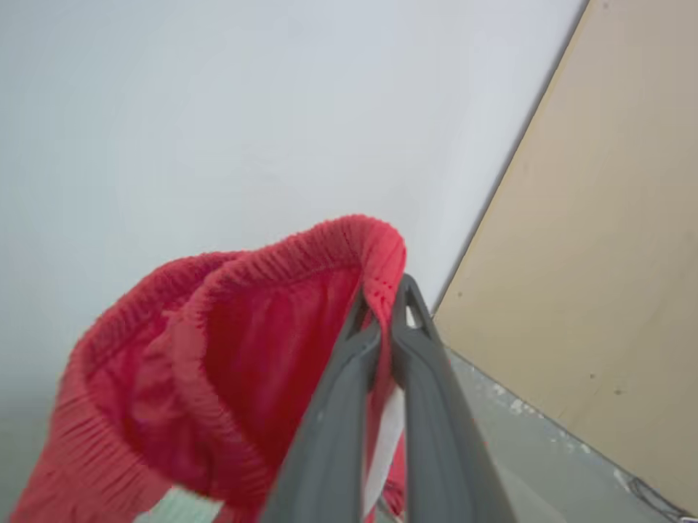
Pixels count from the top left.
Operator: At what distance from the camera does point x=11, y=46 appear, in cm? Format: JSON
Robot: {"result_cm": 29.3}
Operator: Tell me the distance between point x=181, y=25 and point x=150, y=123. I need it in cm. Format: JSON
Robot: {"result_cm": 10.4}
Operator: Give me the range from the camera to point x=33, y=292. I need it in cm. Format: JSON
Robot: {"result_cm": 39.1}
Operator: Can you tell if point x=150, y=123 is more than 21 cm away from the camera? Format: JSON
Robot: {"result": true}
